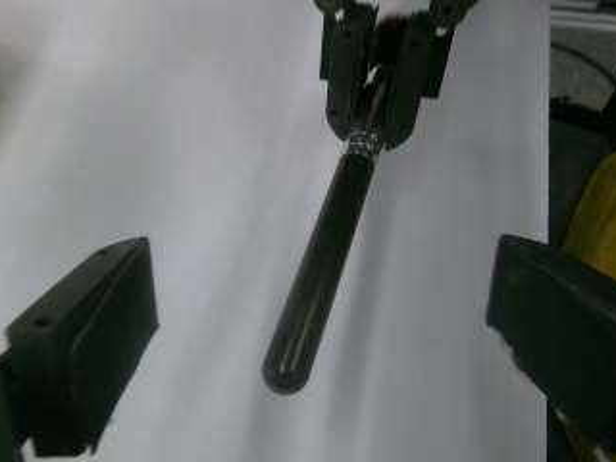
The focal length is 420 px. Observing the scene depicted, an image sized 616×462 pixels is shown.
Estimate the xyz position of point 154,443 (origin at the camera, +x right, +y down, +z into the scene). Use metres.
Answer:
(-0.060, 0.084, 0.160)

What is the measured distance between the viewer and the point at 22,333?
2.29 inches

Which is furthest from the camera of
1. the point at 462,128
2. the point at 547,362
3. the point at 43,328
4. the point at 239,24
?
the point at 239,24

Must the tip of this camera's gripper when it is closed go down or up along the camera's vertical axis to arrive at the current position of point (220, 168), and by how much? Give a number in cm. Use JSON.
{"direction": "up", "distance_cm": 3.9}

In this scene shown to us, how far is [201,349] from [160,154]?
99 mm

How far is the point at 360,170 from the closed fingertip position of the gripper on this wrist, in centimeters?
3.6

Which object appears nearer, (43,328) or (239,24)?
(43,328)

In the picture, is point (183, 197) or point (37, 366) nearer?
point (37, 366)

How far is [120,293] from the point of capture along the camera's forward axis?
0.249ft

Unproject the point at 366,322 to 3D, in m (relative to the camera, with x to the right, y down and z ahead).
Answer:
(0.025, 0.039, 0.180)

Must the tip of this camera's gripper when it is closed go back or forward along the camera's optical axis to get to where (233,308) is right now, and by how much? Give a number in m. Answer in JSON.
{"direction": "forward", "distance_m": 0.066}

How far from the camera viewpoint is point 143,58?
22.9 centimetres

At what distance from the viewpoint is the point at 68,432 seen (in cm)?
6.3

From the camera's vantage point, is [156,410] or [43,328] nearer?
[43,328]

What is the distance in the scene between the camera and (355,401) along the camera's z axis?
0.550 feet

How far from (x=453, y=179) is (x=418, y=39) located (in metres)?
0.095

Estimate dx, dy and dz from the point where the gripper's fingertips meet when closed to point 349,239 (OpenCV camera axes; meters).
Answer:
(0.010, -0.005, 0.008)

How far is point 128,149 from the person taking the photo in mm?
208

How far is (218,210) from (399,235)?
0.279 feet

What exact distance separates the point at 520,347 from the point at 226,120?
0.570ft

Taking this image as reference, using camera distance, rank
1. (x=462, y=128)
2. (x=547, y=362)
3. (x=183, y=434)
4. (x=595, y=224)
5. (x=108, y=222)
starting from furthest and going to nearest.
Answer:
(x=595, y=224)
(x=462, y=128)
(x=108, y=222)
(x=183, y=434)
(x=547, y=362)

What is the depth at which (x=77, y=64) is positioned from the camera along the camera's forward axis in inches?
8.95

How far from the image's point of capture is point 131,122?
21.4 centimetres

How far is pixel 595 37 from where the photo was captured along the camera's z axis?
1.087m

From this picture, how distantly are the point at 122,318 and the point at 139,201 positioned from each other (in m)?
0.133

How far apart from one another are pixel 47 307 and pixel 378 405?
137mm

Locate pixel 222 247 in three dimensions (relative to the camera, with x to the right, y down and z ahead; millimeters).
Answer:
(-40, 8, 190)
